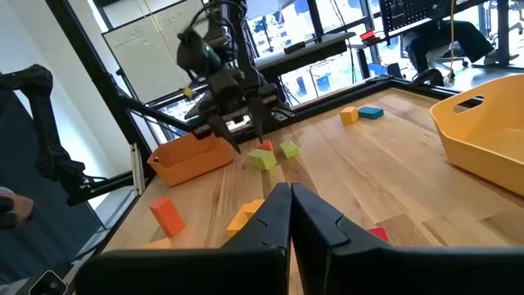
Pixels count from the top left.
Which side edge, left or right, could the orange bin at (481,132) reach only after the longer sideways trip? Answer: Left
Where would the orange bin at (481,132) land, top or bottom, once the image is given a quarter-turn clockwise? Answer: Bottom
